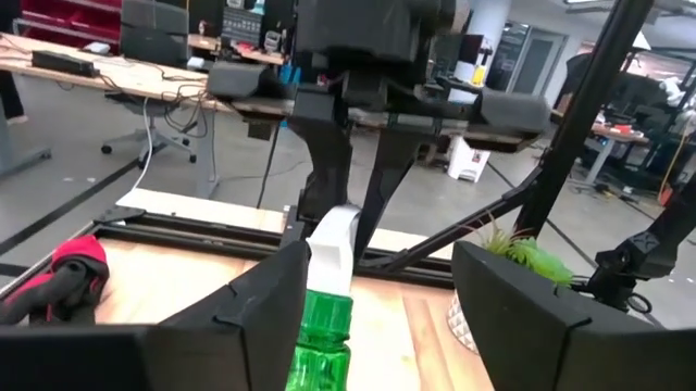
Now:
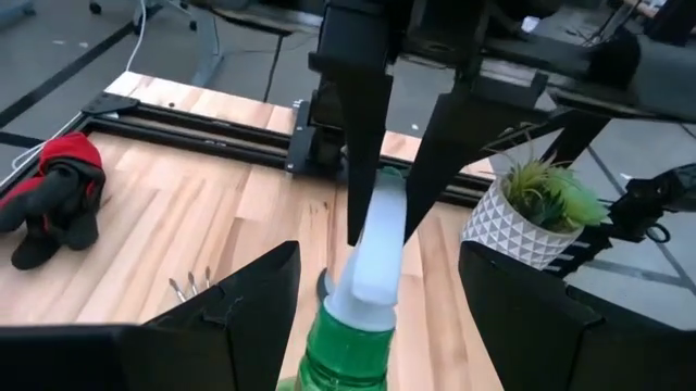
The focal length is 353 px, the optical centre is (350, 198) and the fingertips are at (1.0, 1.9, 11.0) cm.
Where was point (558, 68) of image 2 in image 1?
[445, 115]
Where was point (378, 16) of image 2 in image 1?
[327, 93]
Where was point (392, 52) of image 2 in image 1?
[341, 118]
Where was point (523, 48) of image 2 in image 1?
[419, 105]
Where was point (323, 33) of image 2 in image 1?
[296, 105]
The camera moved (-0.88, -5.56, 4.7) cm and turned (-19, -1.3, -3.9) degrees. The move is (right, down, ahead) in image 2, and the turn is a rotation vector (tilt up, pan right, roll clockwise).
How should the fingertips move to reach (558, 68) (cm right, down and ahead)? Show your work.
Same point in image 1: (445, 115)
Lens distortion: small
With the camera's turn undone = (445, 115) rotated by (19, 1.3, 3.9) degrees = (479, -17)
Parallax in y = -17 - 68 = -85 px
Pixels from centre = -17 - 198 = -215 px
Depth = (focal length * move down - pixels from centre * move ahead) / parallax = (353 * (-5.56) - (-215) * 4.7) / (-85) = (-1962.68 - (-1010.5)) / (-85) = -952.18 / (-85) = 11.2 cm
Right of the camera = (x - centre x) * depth / focal length = (558 - 350) * 11.2 / 353 = 6.6 cm
Down from the camera = (y - centre y) * depth / focal length = (68 - 198) * 11.2 / 353 = -4.1 cm
Offset = (right, down, depth) - fingertips = (6.6, -4.1, 11.2) - (1.0, 1.9, 11.0) = (5.6, -6.0, 0.2) cm
Between the fingers? no
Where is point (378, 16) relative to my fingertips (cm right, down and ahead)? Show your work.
Same point in image 1: (327, 93)
Lens distortion: small
With the camera's turn undone = (327, 93) rotated by (19, 1.3, 3.9) degrees = (345, -55)
Parallax in y = -55 - 16 = -71 px
Pixels from centre = -55 - 198 = -253 px
Depth = (focal length * move down - pixels from centre * move ahead) / parallax = (353 * (-5.56) - (-253) * 4.7) / (-71) = (-1962.68 - (-1189.1)) / (-71) = -773.58 / (-71) = 10.9 cm
Right of the camera = (x - centre x) * depth / focal length = (378 - 350) * 10.9 / 353 = 0.9 cm
Down from the camera = (y - centre y) * depth / focal length = (16 - 198) * 10.9 / 353 = -5.6 cm
Offset = (right, down, depth) - fingertips = (0.9, -5.6, 10.9) - (1.0, 1.9, 11.0) = (-0.1, -7.5, -0.1) cm
Between the fingers? no
